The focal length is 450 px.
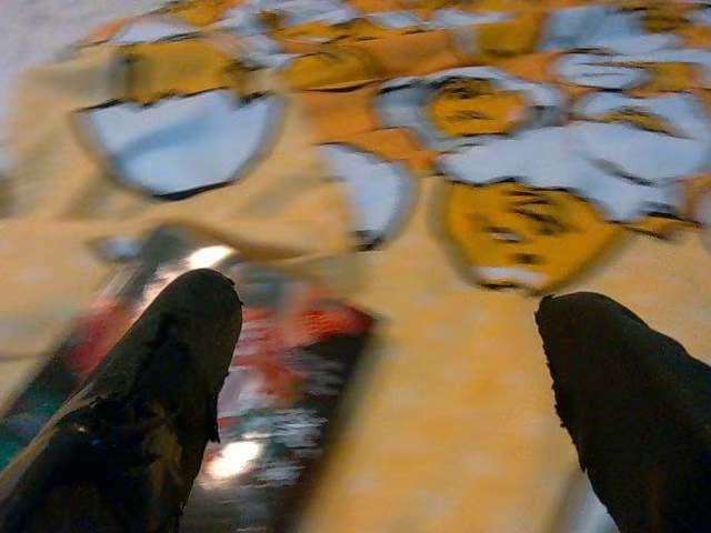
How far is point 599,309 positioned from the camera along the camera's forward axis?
85mm

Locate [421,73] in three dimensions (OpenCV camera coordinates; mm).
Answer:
(72, -208, 495)

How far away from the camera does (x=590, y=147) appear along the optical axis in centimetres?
37.1

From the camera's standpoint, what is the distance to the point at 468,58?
52.7cm

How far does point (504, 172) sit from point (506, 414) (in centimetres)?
20.2

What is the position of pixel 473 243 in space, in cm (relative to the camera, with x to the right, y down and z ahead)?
(7.4, -1.2, 28.5)

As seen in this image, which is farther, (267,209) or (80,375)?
(267,209)

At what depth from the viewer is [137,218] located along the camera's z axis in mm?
262

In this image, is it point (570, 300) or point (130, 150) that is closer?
point (570, 300)

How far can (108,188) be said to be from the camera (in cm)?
27.4

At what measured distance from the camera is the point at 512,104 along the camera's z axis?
441 millimetres

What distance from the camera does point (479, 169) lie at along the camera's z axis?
13.56 inches

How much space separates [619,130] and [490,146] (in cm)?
12.2

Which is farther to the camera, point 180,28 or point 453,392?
point 180,28

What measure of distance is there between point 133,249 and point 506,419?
20.4 cm

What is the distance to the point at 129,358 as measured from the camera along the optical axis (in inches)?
2.61

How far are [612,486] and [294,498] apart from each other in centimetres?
13.2
